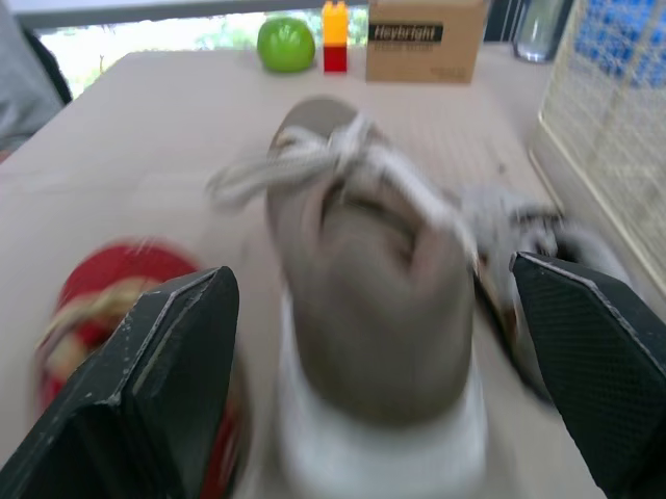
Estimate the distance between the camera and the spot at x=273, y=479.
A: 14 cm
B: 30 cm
A: 14 cm
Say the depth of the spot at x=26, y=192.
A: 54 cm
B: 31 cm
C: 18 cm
B: 31 cm
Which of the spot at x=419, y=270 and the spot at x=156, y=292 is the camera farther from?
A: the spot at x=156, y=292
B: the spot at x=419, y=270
B: the spot at x=419, y=270
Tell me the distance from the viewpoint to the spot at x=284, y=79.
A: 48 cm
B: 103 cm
A: 48 cm
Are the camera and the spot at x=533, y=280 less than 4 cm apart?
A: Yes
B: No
B: No
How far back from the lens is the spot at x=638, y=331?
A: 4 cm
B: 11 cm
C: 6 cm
C: 6 cm
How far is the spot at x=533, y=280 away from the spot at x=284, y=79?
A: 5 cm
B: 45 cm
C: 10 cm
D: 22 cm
B: 45 cm
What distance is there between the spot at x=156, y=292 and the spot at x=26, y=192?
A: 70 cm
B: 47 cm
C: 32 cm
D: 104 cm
C: 32 cm
